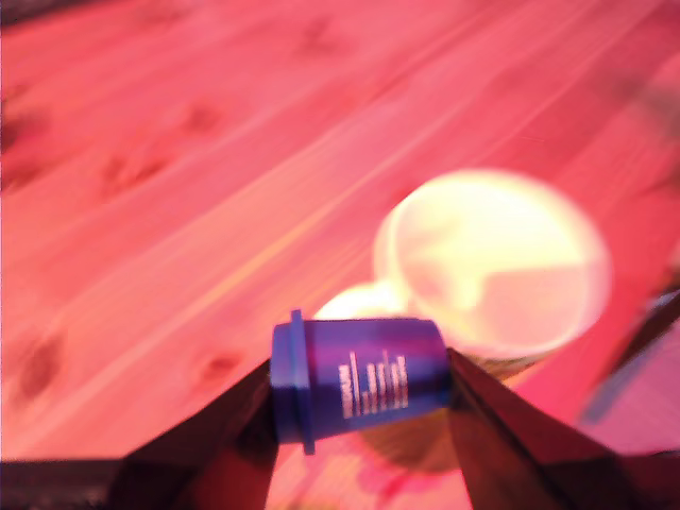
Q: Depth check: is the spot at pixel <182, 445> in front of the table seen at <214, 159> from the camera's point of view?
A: yes
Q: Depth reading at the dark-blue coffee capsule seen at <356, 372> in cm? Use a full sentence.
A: The dark-blue coffee capsule seen at <356, 372> appears at a camera distance of 10.9 centimetres.
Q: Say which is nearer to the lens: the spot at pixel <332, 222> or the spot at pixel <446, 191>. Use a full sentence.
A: Between the spot at pixel <332, 222> and the spot at pixel <446, 191>, the one closer to the camera is the spot at pixel <446, 191>.
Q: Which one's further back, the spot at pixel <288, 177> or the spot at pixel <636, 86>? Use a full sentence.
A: Measured from the camera, the farther of the spot at pixel <288, 177> and the spot at pixel <636, 86> is the spot at pixel <636, 86>.
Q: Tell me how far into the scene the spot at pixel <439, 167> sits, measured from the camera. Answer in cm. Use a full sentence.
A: The depth of the spot at pixel <439, 167> is 32.1 centimetres.
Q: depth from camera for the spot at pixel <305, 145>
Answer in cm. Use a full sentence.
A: The spot at pixel <305, 145> sits 32.7 centimetres from the camera.
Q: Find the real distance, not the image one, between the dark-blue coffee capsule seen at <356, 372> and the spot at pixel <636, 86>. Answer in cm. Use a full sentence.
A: The straight-line distance between the dark-blue coffee capsule seen at <356, 372> and the spot at pixel <636, 86> is 39.4 centimetres.
